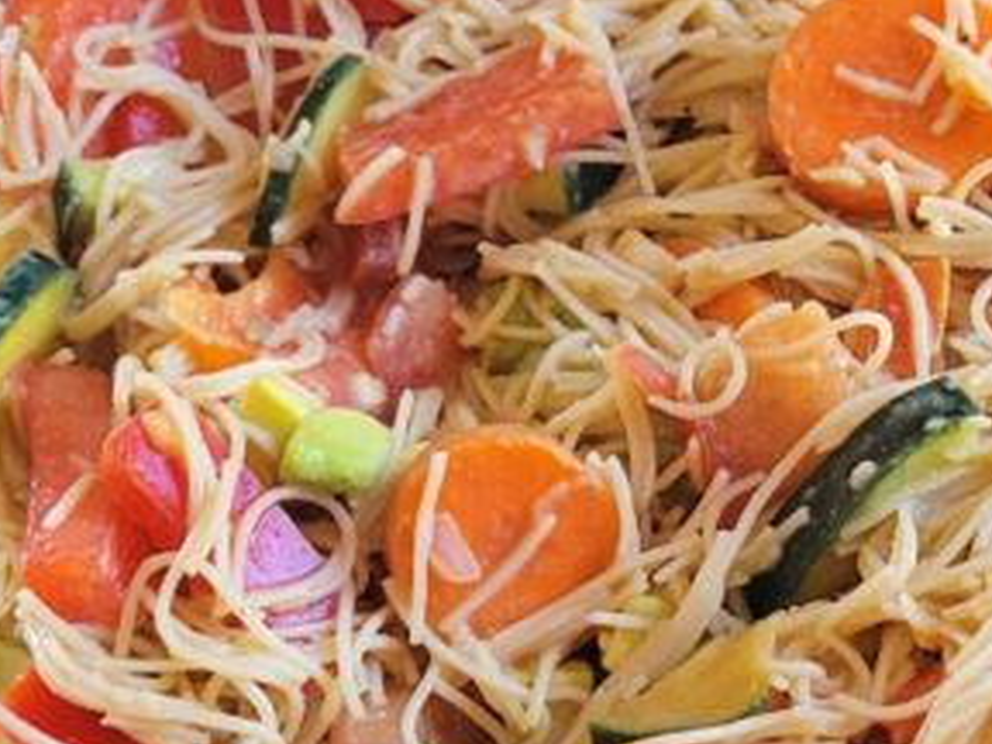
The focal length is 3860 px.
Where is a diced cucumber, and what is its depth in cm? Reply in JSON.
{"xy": [862, 483], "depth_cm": 35.9}
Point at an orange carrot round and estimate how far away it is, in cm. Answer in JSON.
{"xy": [886, 94], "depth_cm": 38.5}
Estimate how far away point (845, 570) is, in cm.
36.4
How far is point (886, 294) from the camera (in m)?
0.38
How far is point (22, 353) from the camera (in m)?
0.37
